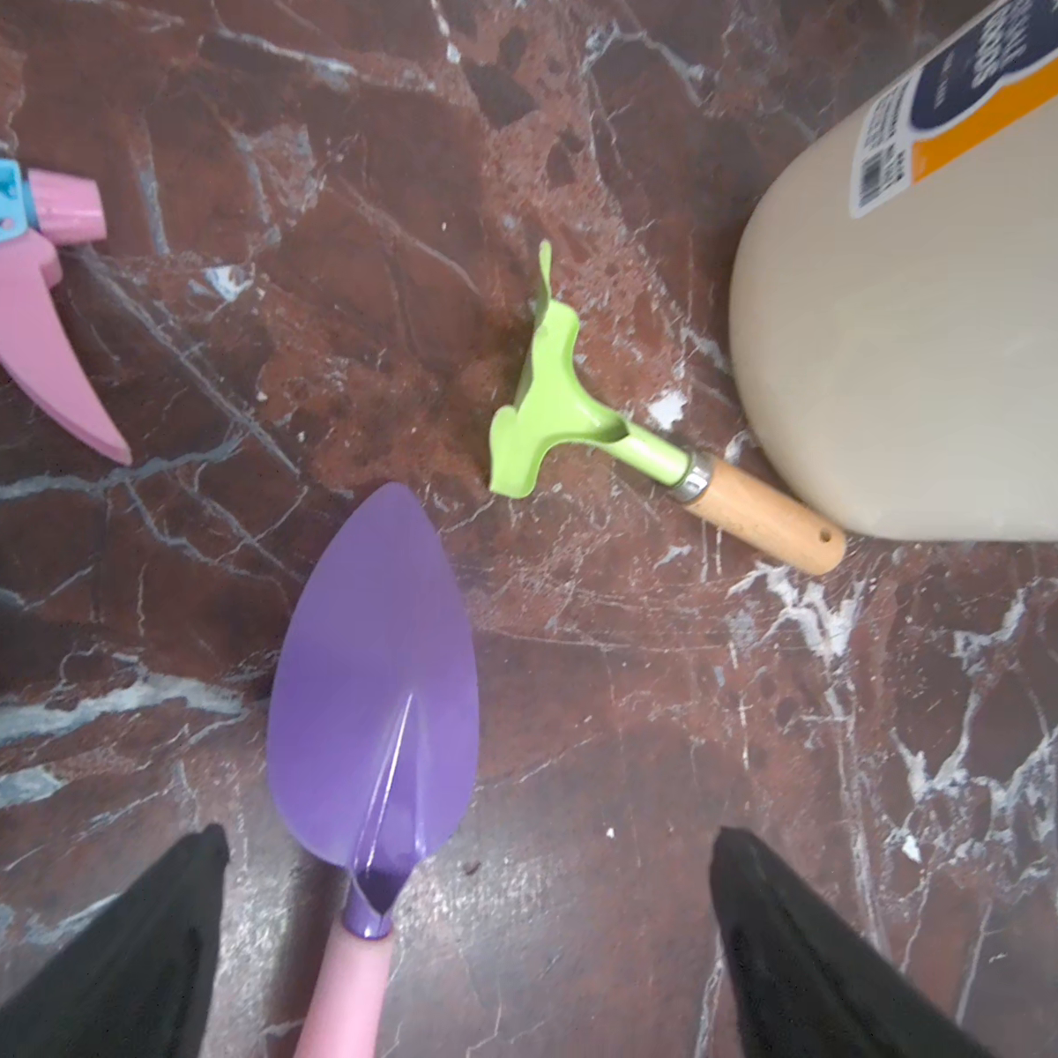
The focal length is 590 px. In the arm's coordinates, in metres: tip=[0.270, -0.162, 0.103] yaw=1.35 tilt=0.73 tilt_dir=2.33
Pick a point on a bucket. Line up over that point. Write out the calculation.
Bucket: pixel (994, 366)
Going straight down, the gripper lands at: (352, 763)
Gap right in the picture ≈ 0.168 m
Gap up in the picture ≈ 0.102 m
Picture right, in the arm's axes = (cos(yaw), sin(yaw)) = (cos(1.35), sin(1.35)) = (0.219, 0.976)
Picture up, in the arm's axes = (-sin(yaw), cos(yaw)) = (-0.976, 0.219)
Move = gap right × picture right + gap up × picture up = 0.168 × (0.219, 0.976) + 0.102 × (-0.976, 0.219) = (-0.063, 0.186) m
Goal = tip + move = (0.270, -0.162) + (-0.063, 0.186) = (0.207, 0.024) m
Distance to move = √((-0.063)² + 0.186²) = 0.196 m
Lined up before the move (within 0.02 m)? 0.196 ≥ 0.02, so no
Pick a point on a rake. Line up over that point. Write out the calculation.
Rake: pixel (547, 420)
Going straight down, the gripper lands at: (352, 763)
Gap right in the picture ≈ 0.073 m
Gap up in the picture ≈ 0.098 m
Picture right, in the arm's axes = (cos(yaw), sin(yaw)) = (cos(1.35), sin(1.35)) = (0.219, 0.976)
Picture up, in the arm's axes = (-sin(yaw), cos(yaw)) = (-0.976, 0.219)
Move = gap right × picture right + gap up × picture up = 0.073 × (0.219, 0.976) + 0.098 × (-0.976, 0.219) = (-0.080, 0.093) m
Goal = tip + move = (0.270, -0.162) + (-0.080, 0.093) = (0.190, -0.069) m
Distance to move = √((-0.080)² + 0.093²) = 0.123 m
Lined up before the move (within 0.02 m)? 0.123 ≥ 0.02, so no
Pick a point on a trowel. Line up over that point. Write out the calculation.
Trowel: pixel (371, 679)
Going straight down, the gripper lands at: (352, 763)
Gap right in the picture ≈ 0.006 m
Gap up in the picture ≈ 0.020 m
Picture right, in the arm's axes = (cos(yaw), sin(yaw)) = (cos(1.35), sin(1.35)) = (0.219, 0.976)
Picture up, in the arm's axes = (-sin(yaw), cos(yaw)) = (-0.976, 0.219)
Move = gap right × picture right + gap up × picture up = 0.006 × (0.219, 0.976) + 0.020 × (-0.976, 0.219) = (-0.018, 0.010) m
Goal = tip + move = (0.270, -0.162) + (-0.018, 0.010) = (0.252, -0.152) m
Distance to move = √((-0.018)² + 0.010²) = 0.021 m
Lined up before the move (within 0.02 m)? 0.021 ≥ 0.02, so no
